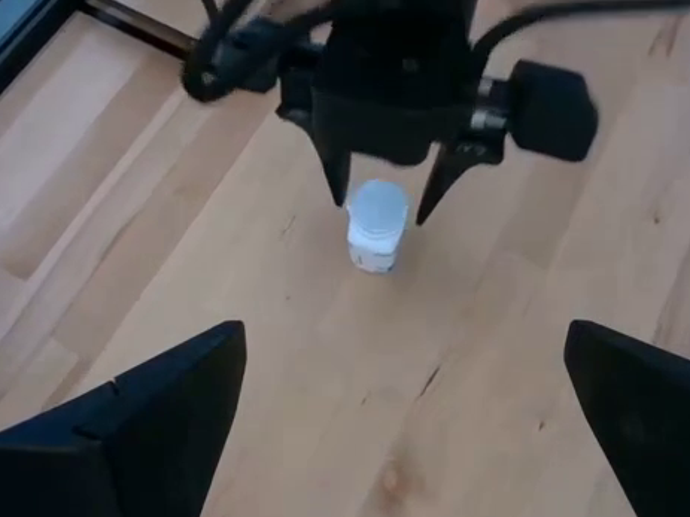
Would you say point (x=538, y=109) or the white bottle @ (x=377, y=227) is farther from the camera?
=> When point (x=538, y=109) and the white bottle @ (x=377, y=227) are compared by camera distance, the farther is the white bottle @ (x=377, y=227).
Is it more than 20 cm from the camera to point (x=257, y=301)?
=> Yes.
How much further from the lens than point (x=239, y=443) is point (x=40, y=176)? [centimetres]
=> Along the optical axis, point (x=40, y=176) is offset behind point (x=239, y=443) by 7.8 cm.
